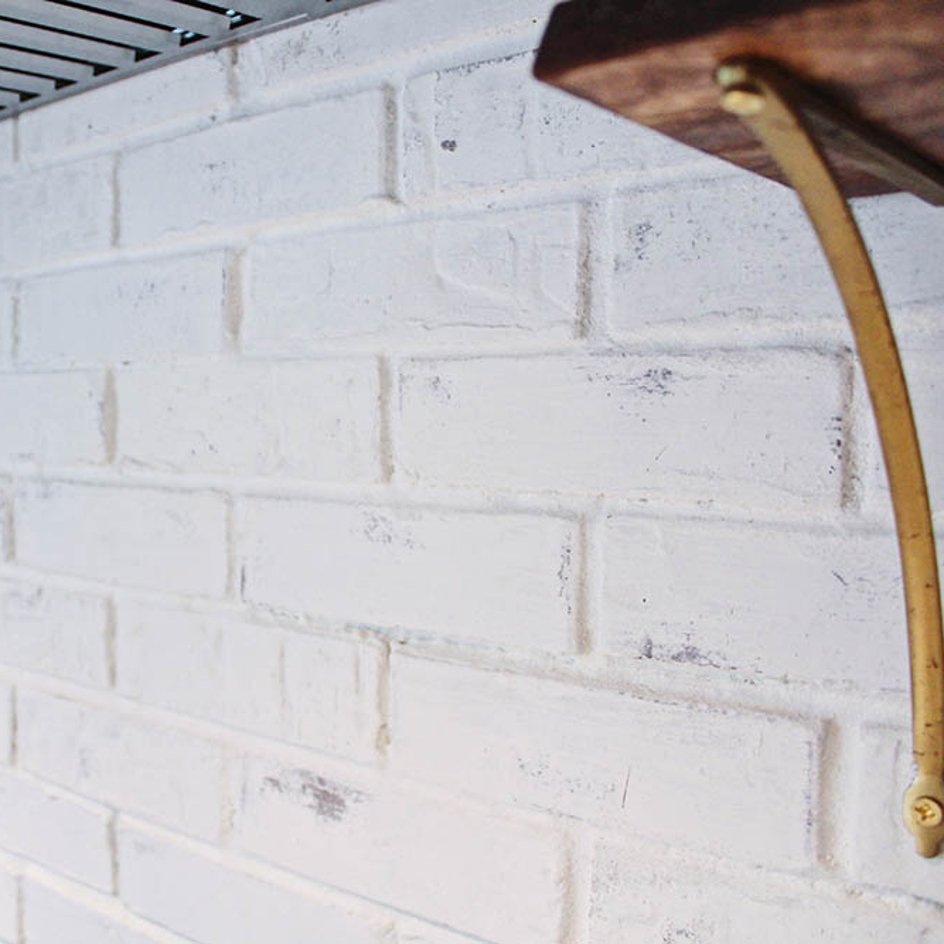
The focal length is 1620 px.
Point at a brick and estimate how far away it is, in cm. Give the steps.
Pixel: (629, 425)
Opposite edges: (395, 421), (837, 433)
Size in pixels = √((837 − 395)² + (433 − 421)²) = 442 px
Real size ≈ 18.5 cm
Depth = focal length × real size / size in pixels = 1620 × 18.5 / 442 = 67.8 cm
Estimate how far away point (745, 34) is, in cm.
50.9
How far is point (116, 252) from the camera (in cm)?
85.9
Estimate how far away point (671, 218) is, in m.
0.670
